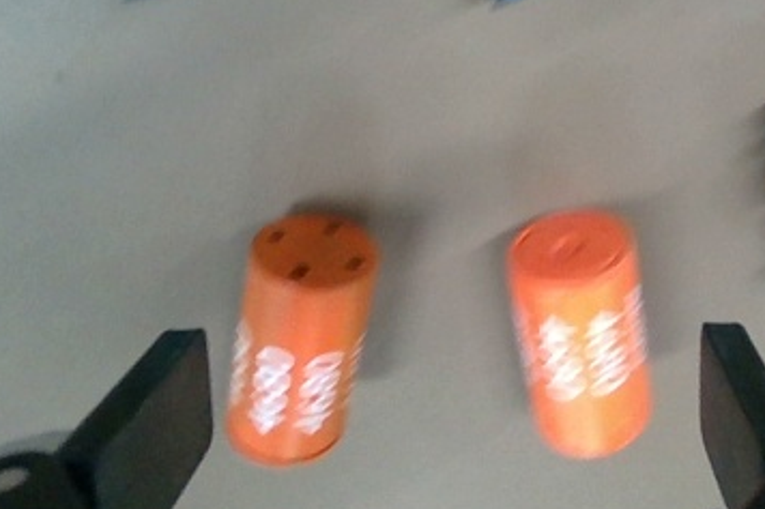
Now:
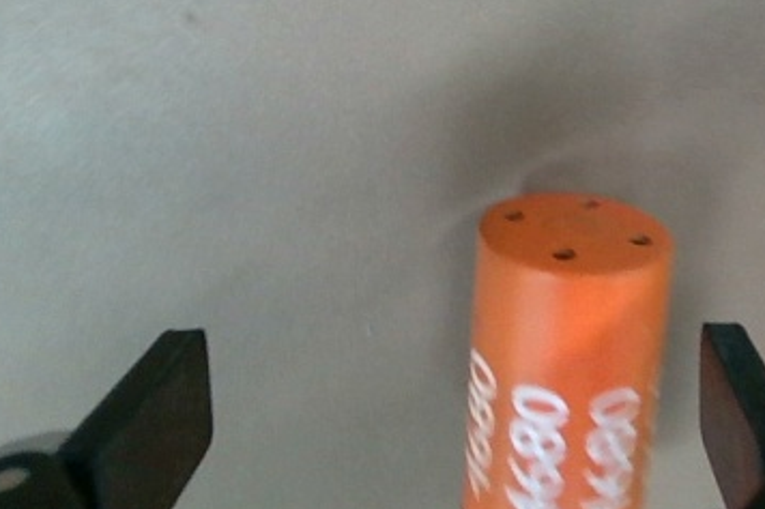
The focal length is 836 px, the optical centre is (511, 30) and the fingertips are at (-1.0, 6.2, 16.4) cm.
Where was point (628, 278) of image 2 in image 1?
[339, 289]
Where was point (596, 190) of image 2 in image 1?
[342, 212]
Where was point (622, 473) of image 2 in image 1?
[327, 397]
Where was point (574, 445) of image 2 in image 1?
[297, 381]
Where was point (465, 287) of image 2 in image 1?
[248, 269]
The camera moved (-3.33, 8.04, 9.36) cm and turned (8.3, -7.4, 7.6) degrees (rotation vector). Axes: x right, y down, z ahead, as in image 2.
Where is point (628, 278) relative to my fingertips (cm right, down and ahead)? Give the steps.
Match in image 1: (339, 289)
Lens distortion: small
With the camera's turn undone = (339, 289) rotated by (-8.3, 7.4, -7.6) degrees = (488, 438)
Disparity in y = 438 - 278 = 160 px
Pixels from centre = 438 - 30 = 408 px
Depth = (focal length * move down - pixels from centre * move ahead) / disparity = (836 * 8.04 - 408 * 9.36) / 160 = (6721.44 - 3818.88) / 160 = 2902.56 / 160 = 18.1 cm
Right of the camera = (x - centre x) * depth / focal length = (628 - 511) * 18.1 / 836 = 2.5 cm
Down from the camera = (y - centre y) * depth / focal length = (278 - 30) * 18.1 / 836 = 5.4 cm
From the fingertips = (right, down, depth) - fingertips = (2.5, 5.4, 18.1) - (-1.0, 6.2, 16.4) = (3.5, -0.8, 1.7) cm
Between the fingers? no
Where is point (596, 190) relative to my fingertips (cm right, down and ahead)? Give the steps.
Match in image 1: (342, 212)
Lens distortion: small
With the camera's turn undone = (342, 212) rotated by (-8.3, 7.4, -7.6) degrees = (481, 354)
Disparity in y = 354 - 190 = 164 px
Pixels from centre = 354 - 30 = 324 px
Depth = (focal length * move down - pixels from centre * move ahead) / disparity = (836 * 8.04 - 324 * 9.36) / 164 = (6721.44 - 3032.64) / 164 = 3688.8 / 164 = 22.5 cm
Right of the camera = (x - centre x) * depth / focal length = (596 - 511) * 22.5 / 836 = 2.3 cm
Down from the camera = (y - centre y) * depth / focal length = (190 - 30) * 22.5 / 836 = 4.3 cm
From the fingertips = (right, down, depth) - fingertips = (2.3, 4.3, 22.5) - (-1.0, 6.2, 16.4) = (3.3, -1.9, 6.1) cm
Between the fingers? no
